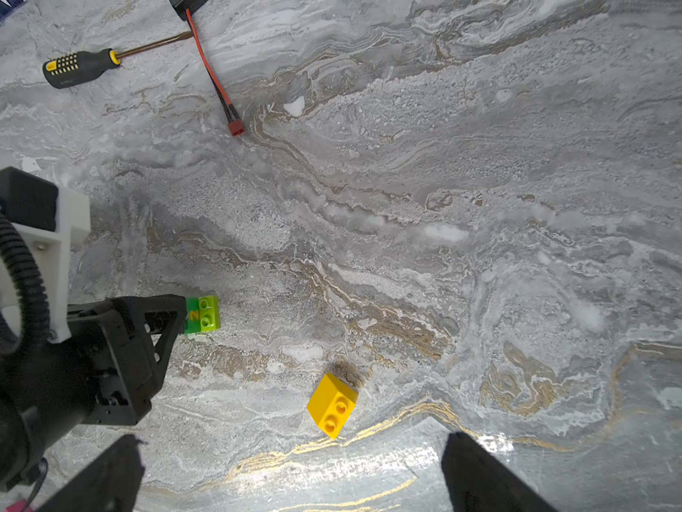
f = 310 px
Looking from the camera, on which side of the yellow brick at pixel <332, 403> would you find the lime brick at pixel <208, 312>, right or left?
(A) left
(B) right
A
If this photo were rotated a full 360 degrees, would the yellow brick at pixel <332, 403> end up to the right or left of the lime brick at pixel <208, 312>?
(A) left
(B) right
B
